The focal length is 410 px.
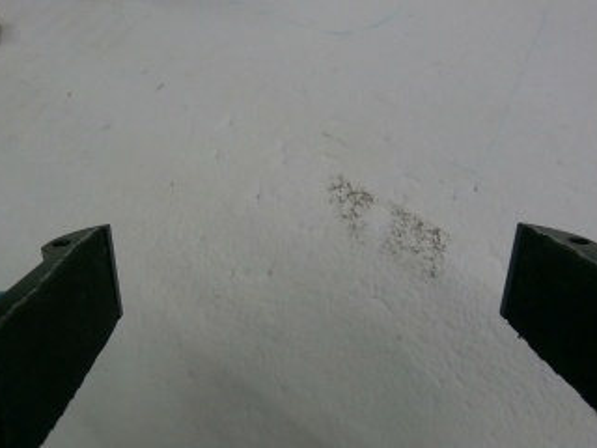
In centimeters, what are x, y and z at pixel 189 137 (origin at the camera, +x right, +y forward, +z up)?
(-4.9, 17.6, 3.8)

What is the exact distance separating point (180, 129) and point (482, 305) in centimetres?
14.0

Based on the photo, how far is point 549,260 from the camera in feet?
0.285

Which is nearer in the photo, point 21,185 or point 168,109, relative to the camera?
point 21,185

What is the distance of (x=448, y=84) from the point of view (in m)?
0.199

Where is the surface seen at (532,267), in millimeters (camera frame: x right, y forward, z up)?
(50, 91, -9)

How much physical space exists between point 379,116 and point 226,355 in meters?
0.123

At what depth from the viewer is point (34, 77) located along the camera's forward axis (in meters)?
0.192

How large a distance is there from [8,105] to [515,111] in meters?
0.238

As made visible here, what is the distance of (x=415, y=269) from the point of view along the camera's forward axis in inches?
5.92

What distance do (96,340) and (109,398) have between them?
57mm

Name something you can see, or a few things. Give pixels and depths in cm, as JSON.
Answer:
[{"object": "grey speckle", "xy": [392, 228], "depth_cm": 15.8}]

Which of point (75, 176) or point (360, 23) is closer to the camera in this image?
point (75, 176)

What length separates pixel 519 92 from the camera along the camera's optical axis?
0.198 m

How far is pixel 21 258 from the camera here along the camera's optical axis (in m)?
0.145

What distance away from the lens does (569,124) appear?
0.189 metres

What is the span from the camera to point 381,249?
154mm

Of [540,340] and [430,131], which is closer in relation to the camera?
[540,340]
